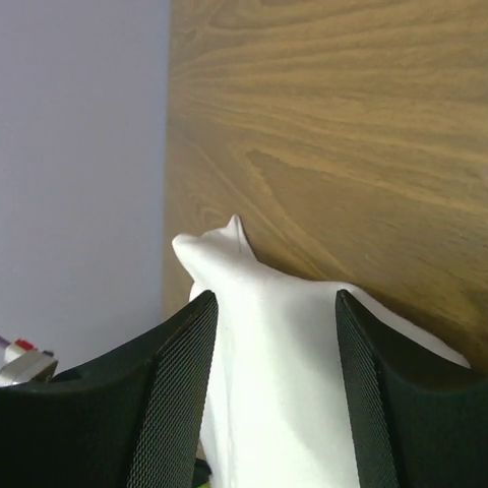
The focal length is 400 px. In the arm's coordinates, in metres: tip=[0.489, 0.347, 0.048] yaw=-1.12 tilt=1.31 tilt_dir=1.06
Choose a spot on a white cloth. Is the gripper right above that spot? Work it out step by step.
White cloth: at (275, 424)
Where the gripper would land: (321, 296)
Offset right in the picture ≈ -0.035 m
Offset up in the picture ≈ -0.062 m
Picture right, in the arm's axes = (cos(yaw), sin(yaw)) = (cos(-1.12), sin(-1.12)) = (0.436, -0.900)
Picture up, in the arm's axes = (-sin(yaw), cos(yaw)) = (0.900, 0.436)
Move = offset right × picture right + offset up × picture up = -0.035 × (0.436, -0.900) + (-0.062) × (0.900, 0.436) = (-0.071, 0.004) m
New position = tip + move = (0.489, 0.347) + (-0.071, 0.004) = (0.418, 0.351) m
Length of the move = √((-0.071)² + 0.004²) = 0.071 m
Lined up (within 0.02 m)? 0.071 ≥ 0.02, so no
